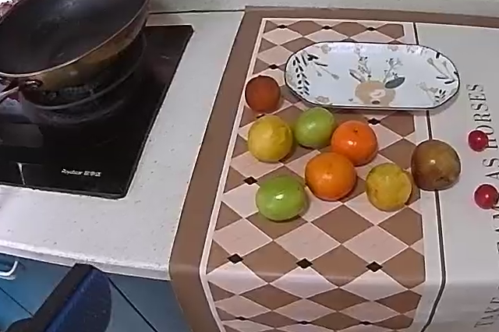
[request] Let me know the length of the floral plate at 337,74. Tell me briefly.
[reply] close to 28.0cm
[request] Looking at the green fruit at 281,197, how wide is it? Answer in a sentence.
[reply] That'd be about 6.2cm.
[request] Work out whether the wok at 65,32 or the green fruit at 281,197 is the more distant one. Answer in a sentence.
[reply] That's the wok.
